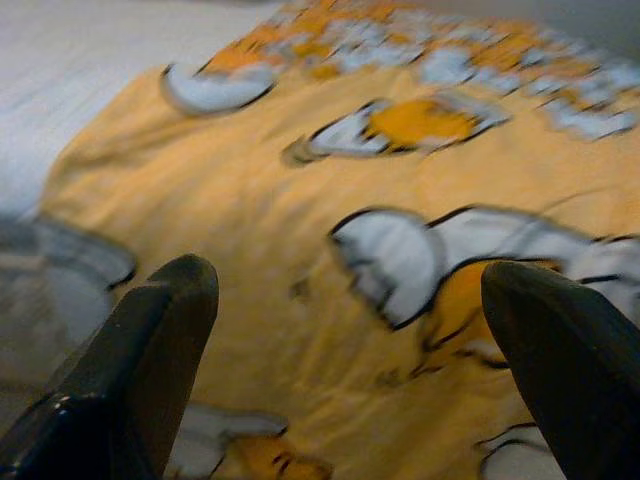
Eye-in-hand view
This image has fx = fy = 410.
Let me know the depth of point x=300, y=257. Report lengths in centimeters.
The camera is separated from point x=300, y=257 by 40.3 cm.

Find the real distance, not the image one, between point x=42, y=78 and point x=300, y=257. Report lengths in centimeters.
The 3D distance between point x=42, y=78 and point x=300, y=257 comes to 46.8 cm.

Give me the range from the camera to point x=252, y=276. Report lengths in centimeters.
The distance from the camera to point x=252, y=276 is 40.8 cm.

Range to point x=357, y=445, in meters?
The range from the camera to point x=357, y=445 is 0.502 m.

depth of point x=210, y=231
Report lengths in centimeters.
Point x=210, y=231 is at a depth of 39.7 cm.

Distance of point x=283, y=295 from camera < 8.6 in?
No

